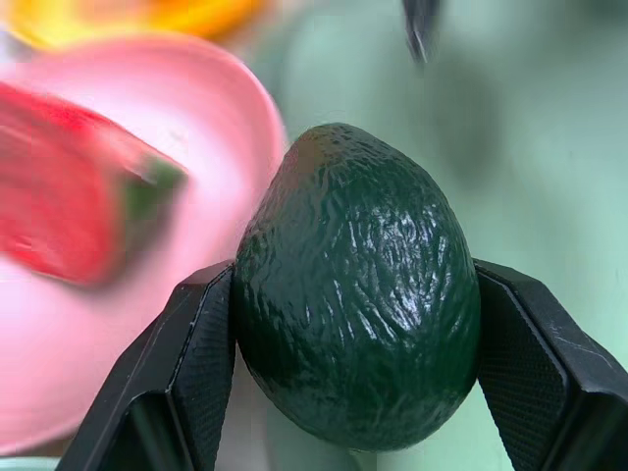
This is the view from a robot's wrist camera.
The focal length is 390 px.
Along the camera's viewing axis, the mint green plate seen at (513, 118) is 0.168 meters out.
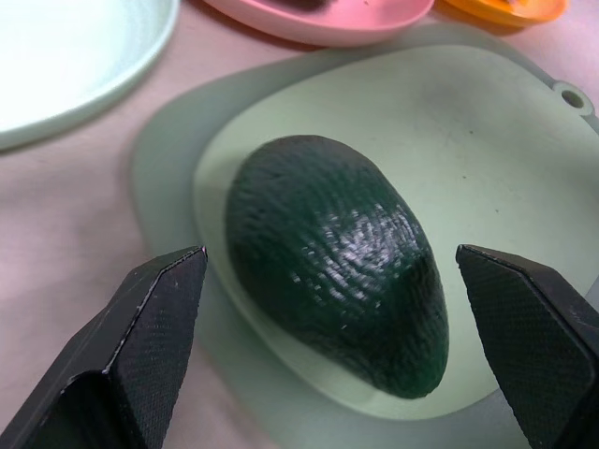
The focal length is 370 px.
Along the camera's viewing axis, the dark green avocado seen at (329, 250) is 0.100 meters out.
